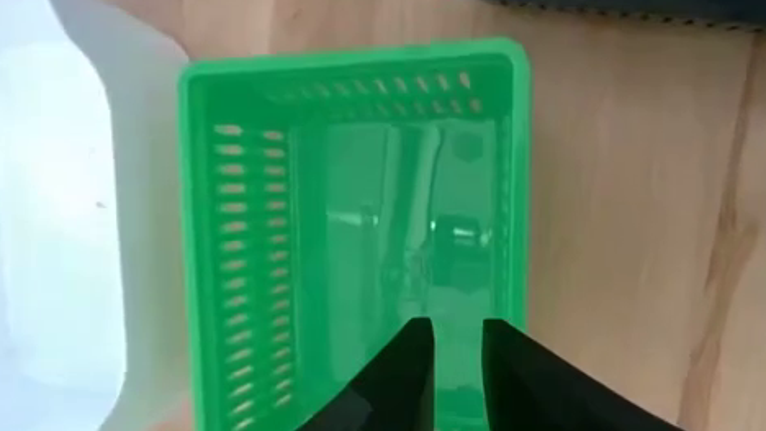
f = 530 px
I need the approach-axis distance from the fingertips to the green basket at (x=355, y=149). Round it.
Answer:
approximately 0.13 m
In the wrist cam view, is the green basket up or down from where the gripper points, and by how much? Round it.
Answer:
0.02 m up
How should I move, left or right, to get my gripper in line with the green basket?
Answer:
left
